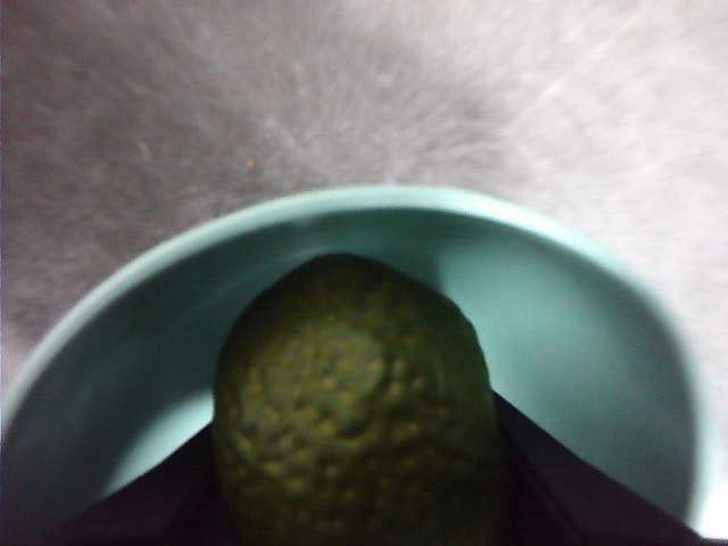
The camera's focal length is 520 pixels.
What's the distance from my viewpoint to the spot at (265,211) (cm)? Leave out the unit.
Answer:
12.3
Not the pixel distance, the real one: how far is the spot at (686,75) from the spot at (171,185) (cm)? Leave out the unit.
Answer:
12.7
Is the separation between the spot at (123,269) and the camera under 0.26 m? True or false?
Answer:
True.
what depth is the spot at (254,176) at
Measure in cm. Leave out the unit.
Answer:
12.1
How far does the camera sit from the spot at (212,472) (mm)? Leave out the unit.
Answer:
84
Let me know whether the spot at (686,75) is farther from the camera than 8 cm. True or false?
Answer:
True.
